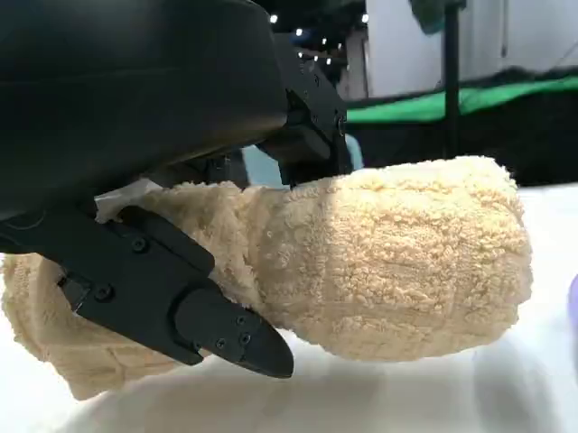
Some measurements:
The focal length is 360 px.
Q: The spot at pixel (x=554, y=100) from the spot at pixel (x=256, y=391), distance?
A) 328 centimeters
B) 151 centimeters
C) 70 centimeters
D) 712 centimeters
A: C
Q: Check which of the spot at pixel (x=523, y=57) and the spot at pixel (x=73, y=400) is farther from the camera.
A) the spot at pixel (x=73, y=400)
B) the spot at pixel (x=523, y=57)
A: B
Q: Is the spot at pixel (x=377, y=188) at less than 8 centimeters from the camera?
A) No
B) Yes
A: A
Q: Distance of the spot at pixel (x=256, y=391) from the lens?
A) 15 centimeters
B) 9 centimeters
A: A
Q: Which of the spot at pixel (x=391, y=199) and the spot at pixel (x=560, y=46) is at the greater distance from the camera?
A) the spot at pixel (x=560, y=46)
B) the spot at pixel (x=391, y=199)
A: A
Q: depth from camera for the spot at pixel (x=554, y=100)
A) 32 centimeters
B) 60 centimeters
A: B
